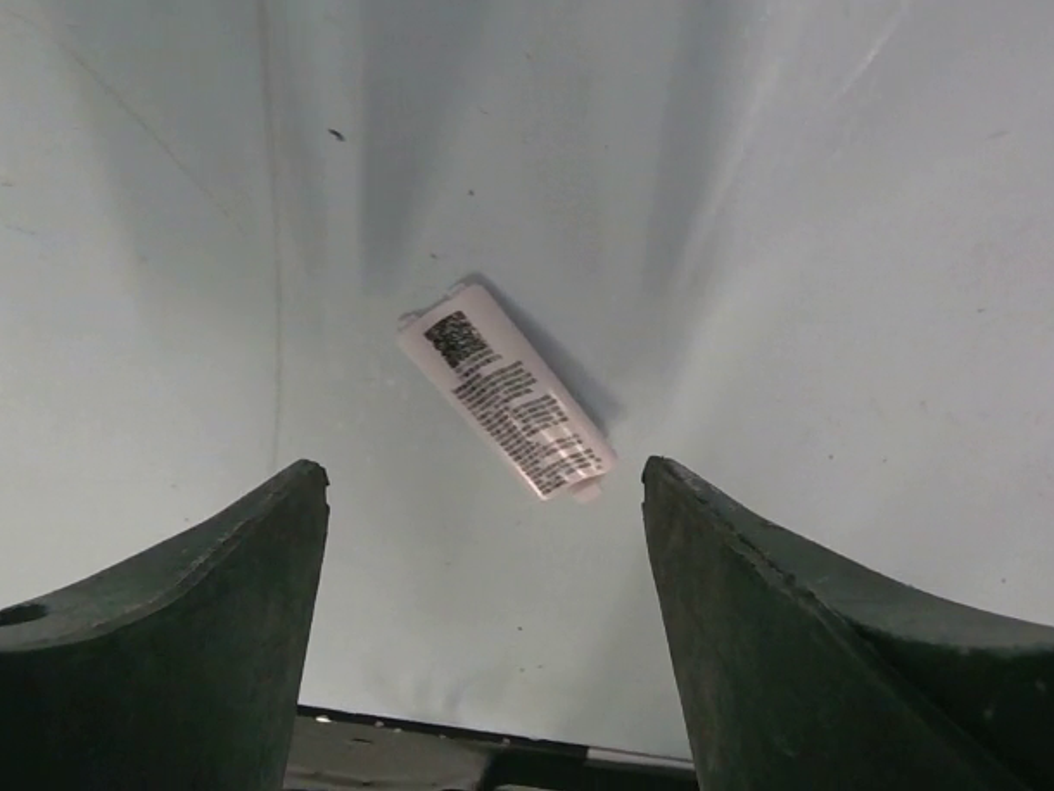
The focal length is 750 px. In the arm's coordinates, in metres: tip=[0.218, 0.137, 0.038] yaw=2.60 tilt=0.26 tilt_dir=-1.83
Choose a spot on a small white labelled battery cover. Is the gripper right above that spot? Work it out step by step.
Small white labelled battery cover: pixel (462, 341)
Going straight down, the gripper lands at: (492, 386)
Offset right in the image ≈ -0.006 m
Offset up in the image ≈ 0.013 m
Image right, in the arm's axes = (cos(yaw), sin(yaw)) = (cos(2.60), sin(2.60)) = (-0.857, 0.516)
Image up, in the arm's axes = (-sin(yaw), cos(yaw)) = (-0.516, -0.857)
Move = offset right · image right + offset up · image up = -0.006 · (-0.857, 0.516) + 0.013 · (-0.516, -0.857) = (-0.002, -0.014) m
Target = tip + move = (0.218, 0.137) + (-0.002, -0.014) = (0.216, 0.123) m
Distance to move = √((-0.002)² + (-0.014)²) = 0.014 m
Lined up (within 0.02 m)? 0.014 < 0.02, so yes
